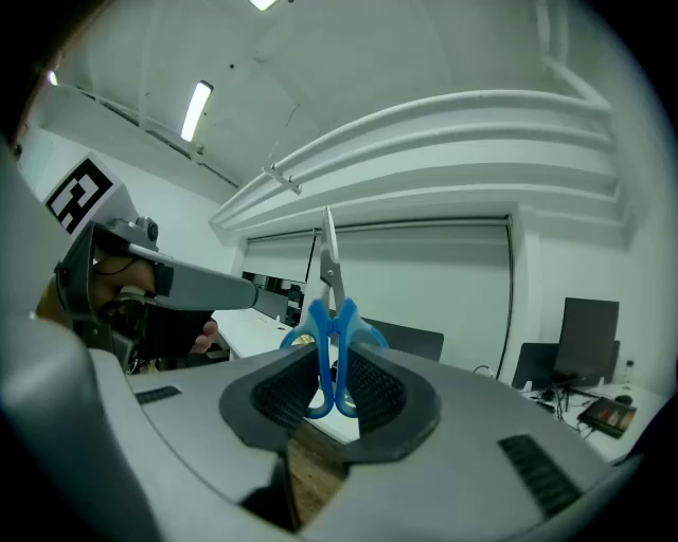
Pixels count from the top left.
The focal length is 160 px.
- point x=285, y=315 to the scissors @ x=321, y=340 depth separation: 4.3 ft
